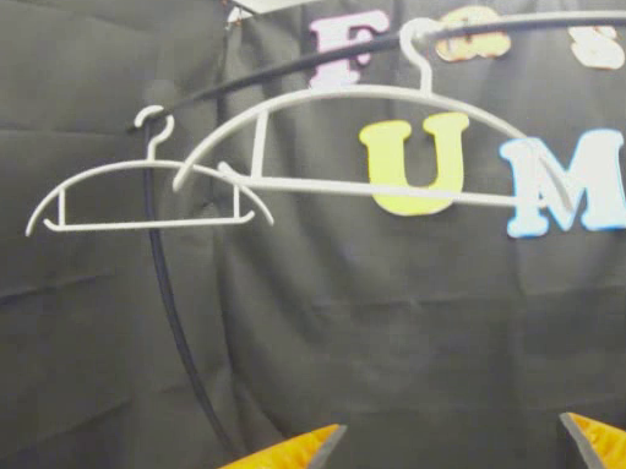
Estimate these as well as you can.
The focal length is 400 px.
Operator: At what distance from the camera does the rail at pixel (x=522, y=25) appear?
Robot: 27.7 centimetres
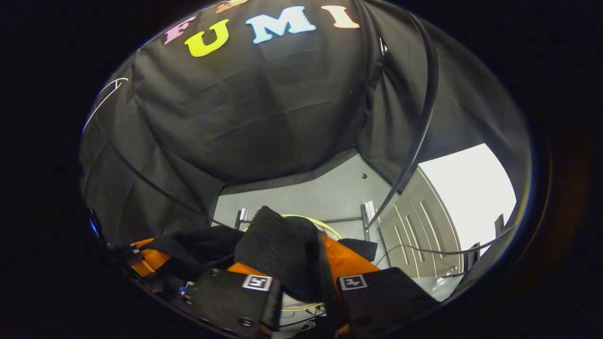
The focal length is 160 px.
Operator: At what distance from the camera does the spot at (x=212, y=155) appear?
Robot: 108.6 centimetres
